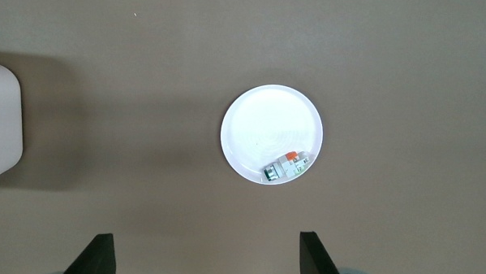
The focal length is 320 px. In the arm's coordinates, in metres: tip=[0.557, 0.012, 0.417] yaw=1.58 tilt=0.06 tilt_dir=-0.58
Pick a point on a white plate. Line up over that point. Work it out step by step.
White plate: at (272, 120)
Going straight down, the gripper lands at: (227, 119)
Offset right in the picture ≈ 0.081 m
Offset up in the picture ≈ -0.006 m
Picture right, in the arm's axes = (cos(yaw), sin(yaw)) = (cos(1.58), sin(1.58)) = (-0.009, 1.000)
Picture up, in the arm's axes = (-sin(yaw), cos(yaw)) = (-1.000, -0.009)
Move = offset right × picture right + offset up × picture up = 0.081 × (-0.009, 1.000) + (-0.006) × (-1.000, -0.009) = (0.005, 0.081) m
Goal = tip + move = (0.557, 0.012) + (0.005, 0.081) = (0.562, 0.093) m
Distance to move = √(0.005² + 0.081²) = 0.081 m
Already lined up (within 0.02 m)? 0.081 ≥ 0.02, so no
